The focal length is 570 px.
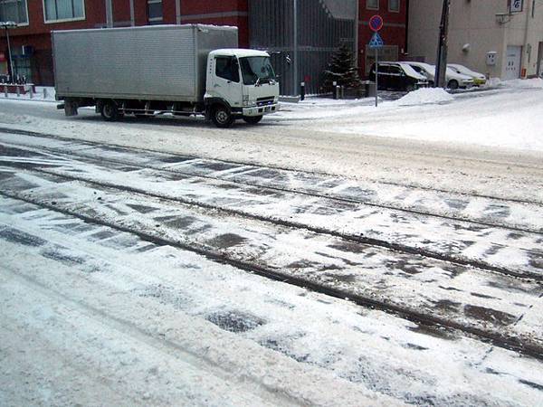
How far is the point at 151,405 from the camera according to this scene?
11.8 ft

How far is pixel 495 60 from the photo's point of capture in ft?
123

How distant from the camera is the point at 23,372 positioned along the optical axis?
13.1 ft

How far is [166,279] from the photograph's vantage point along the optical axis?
5605 mm

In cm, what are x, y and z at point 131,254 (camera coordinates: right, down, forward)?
(-154, 56, 629)

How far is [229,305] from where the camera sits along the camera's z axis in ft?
16.5

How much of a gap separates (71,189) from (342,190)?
445 centimetres

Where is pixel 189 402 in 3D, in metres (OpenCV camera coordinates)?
(-0.52, 1.27, 3.62)

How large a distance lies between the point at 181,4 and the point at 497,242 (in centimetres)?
2974

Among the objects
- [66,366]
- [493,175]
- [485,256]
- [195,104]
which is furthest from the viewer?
[195,104]

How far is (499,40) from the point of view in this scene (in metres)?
37.4

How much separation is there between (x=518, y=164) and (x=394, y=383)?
9.08 m

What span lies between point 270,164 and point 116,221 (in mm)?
4619

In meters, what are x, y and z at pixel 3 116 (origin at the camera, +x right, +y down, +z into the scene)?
(-10.24, -3.33, 21.80)

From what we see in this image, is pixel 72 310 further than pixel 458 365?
Yes

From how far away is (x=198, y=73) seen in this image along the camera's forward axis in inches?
721

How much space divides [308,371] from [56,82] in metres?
20.8

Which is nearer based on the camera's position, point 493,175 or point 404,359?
point 404,359

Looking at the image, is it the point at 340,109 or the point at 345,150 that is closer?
the point at 345,150

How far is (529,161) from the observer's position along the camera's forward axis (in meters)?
12.0

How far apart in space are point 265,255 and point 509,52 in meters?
38.2

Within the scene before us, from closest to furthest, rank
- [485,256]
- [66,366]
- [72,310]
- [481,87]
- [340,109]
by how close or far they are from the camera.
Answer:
[66,366] → [72,310] → [485,256] → [340,109] → [481,87]

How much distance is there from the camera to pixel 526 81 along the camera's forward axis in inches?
1489
